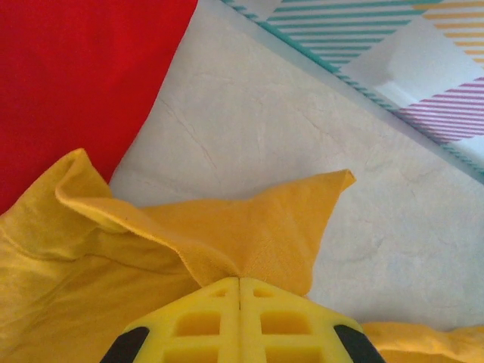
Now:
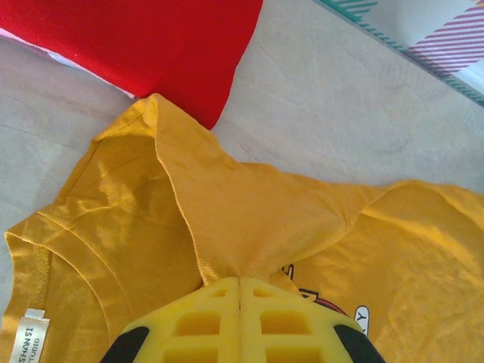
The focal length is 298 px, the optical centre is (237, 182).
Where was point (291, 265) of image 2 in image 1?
out of view
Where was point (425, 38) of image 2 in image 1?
[420, 101]
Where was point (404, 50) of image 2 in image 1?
[393, 110]
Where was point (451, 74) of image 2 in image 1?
[450, 142]
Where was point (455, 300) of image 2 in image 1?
out of view
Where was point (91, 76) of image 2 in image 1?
out of view
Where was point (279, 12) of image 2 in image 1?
[214, 67]
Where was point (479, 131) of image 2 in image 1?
[476, 217]
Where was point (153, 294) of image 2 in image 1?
out of view
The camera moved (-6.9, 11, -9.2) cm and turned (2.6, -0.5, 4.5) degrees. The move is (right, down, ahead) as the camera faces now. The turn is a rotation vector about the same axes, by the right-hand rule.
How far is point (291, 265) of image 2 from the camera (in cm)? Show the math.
Match in image 1: out of view, so can't triangulate
Estimated depth: about 27.4 cm
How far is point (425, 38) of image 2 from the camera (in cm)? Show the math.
Match in image 1: (420, 101)
Lens distortion: small
With the camera's turn undone = (420, 101) rotated by (-2.6, 0.5, -4.5) degrees = (415, 101)
Disparity in y = 101 - 38 = 63 px
Pixels from centre = 101 - 182 = -81 px
Depth = (focal length * move down - pixels from centre * move ahead) / disparity = (298 * 11 - (-81) * (-9.2)) / 63 = (3278 - 745.2) / 63 = 2532.8 / 63 = 40.2 cm
